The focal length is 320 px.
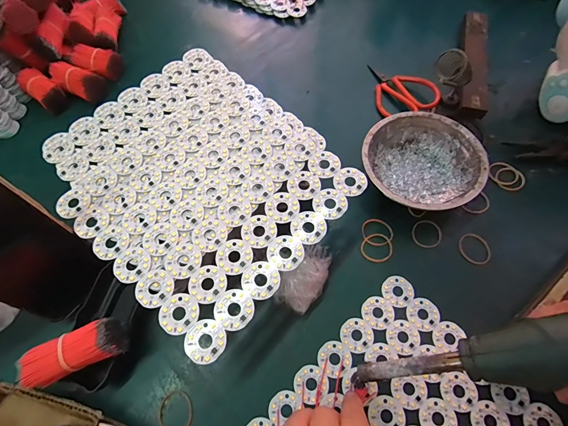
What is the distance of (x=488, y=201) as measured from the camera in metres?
0.358

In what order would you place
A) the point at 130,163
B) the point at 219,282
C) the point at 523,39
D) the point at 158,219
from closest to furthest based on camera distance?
the point at 219,282 < the point at 158,219 < the point at 130,163 < the point at 523,39

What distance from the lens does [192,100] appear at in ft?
1.162

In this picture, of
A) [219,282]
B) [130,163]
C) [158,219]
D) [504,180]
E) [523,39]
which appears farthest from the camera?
[523,39]

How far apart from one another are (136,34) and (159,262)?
43.6 cm

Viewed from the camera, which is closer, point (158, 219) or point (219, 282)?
point (219, 282)

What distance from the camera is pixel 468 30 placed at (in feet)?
1.510

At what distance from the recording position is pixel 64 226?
0.280m

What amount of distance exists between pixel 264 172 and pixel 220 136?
6.6 centimetres

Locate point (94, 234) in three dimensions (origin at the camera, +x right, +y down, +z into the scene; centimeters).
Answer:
(-16.9, 1.9, 28.4)

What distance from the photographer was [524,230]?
1.131ft

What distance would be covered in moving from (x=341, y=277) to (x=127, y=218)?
0.708 ft

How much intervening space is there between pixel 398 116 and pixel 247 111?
0.175 meters

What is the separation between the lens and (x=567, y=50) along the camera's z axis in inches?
13.88

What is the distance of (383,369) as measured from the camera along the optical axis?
0.250 m

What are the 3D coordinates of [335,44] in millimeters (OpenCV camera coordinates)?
(89, -294, 557)

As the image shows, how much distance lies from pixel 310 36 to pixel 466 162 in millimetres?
330

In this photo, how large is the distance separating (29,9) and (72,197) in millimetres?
293

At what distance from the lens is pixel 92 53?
1.510 feet

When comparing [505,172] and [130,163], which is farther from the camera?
[505,172]

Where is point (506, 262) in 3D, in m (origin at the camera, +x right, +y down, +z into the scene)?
(0.239, 0.053, 0.341)

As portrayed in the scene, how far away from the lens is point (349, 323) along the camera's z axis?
309 millimetres
